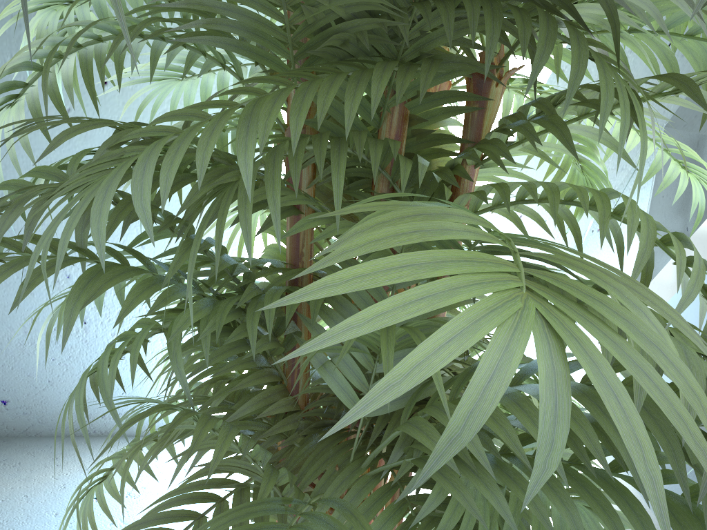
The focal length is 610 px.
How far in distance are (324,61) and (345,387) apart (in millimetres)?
289

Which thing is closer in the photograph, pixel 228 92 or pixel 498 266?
pixel 498 266

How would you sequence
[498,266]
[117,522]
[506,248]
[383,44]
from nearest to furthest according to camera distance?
[498,266], [506,248], [383,44], [117,522]

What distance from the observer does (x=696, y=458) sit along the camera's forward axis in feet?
1.21

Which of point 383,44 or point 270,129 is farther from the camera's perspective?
point 383,44

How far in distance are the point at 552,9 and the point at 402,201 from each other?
268 mm

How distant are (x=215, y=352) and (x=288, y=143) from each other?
209mm

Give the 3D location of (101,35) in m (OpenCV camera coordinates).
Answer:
(-0.25, -0.22, 0.59)

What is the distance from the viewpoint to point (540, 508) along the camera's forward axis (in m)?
0.41

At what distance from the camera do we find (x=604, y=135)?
57 centimetres

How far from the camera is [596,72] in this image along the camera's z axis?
1.61 meters

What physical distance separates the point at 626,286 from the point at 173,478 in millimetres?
561

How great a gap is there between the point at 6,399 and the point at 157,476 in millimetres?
589

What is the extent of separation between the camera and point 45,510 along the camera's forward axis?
1.84 m

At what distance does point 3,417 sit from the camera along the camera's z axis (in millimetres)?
2192

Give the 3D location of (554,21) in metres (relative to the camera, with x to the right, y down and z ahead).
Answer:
(0.14, -0.17, 0.43)

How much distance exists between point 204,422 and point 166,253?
22 cm

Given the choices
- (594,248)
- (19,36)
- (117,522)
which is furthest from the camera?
(594,248)

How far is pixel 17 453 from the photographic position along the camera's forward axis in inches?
85.5

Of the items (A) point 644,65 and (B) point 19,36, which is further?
(A) point 644,65

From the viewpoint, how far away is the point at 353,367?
0.53 m

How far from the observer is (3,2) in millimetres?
1232

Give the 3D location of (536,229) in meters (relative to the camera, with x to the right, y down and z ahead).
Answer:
(0.60, -0.12, 2.00)
